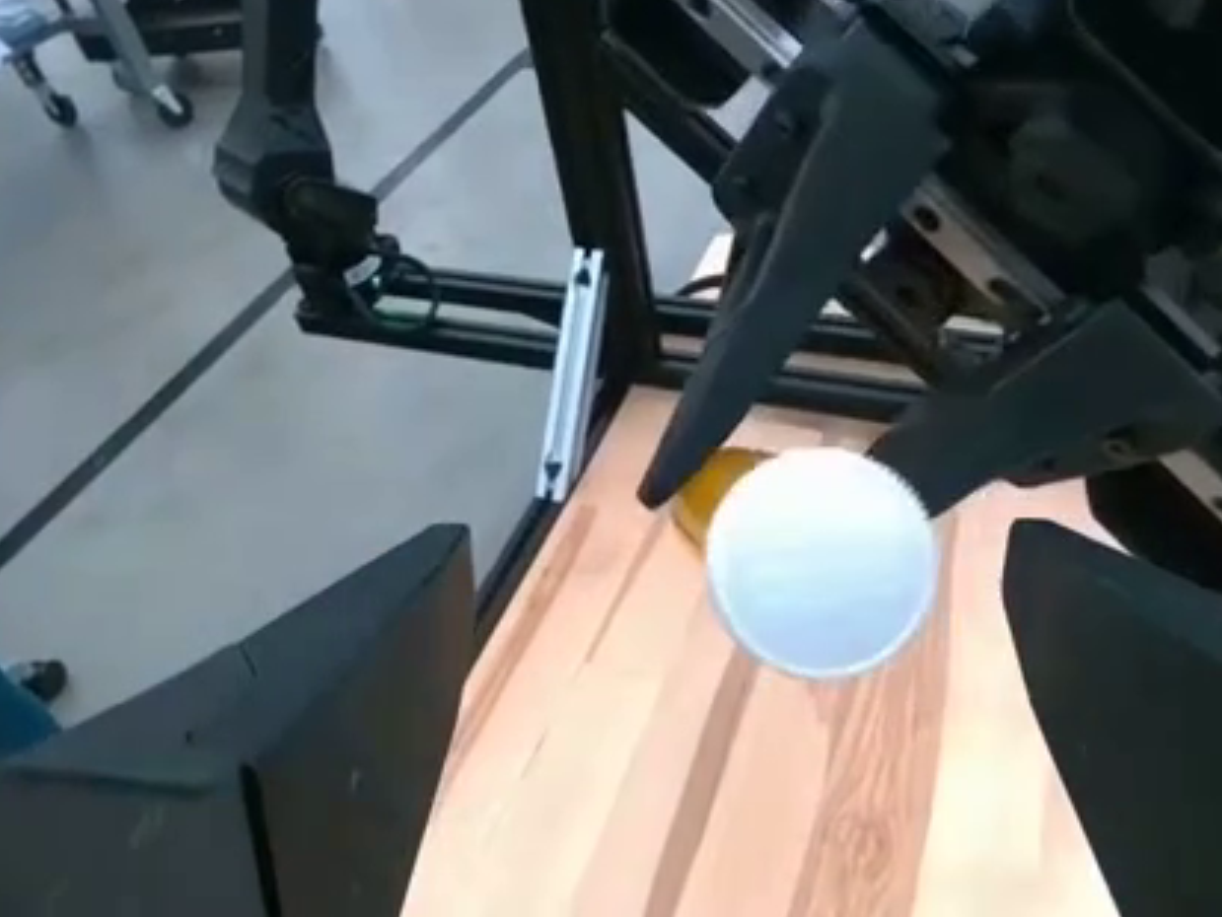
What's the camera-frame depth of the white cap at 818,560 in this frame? 0.112 metres
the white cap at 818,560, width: 0.027 metres
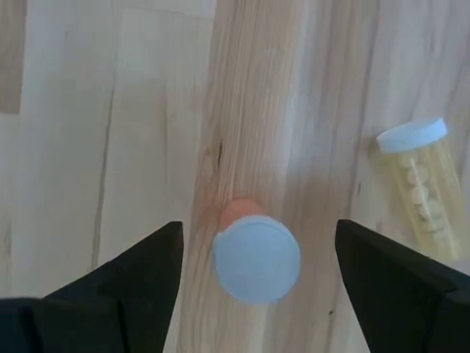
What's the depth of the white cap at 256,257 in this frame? 0.095 metres
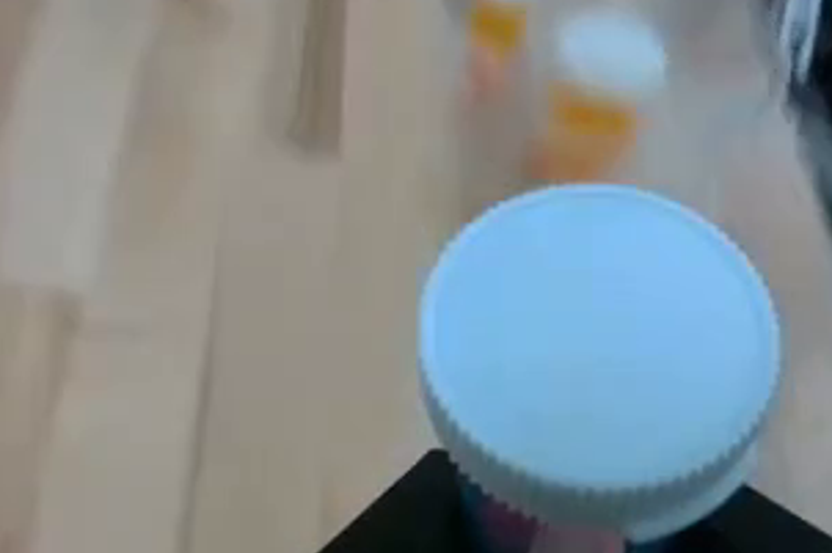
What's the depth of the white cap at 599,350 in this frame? 0.061 metres
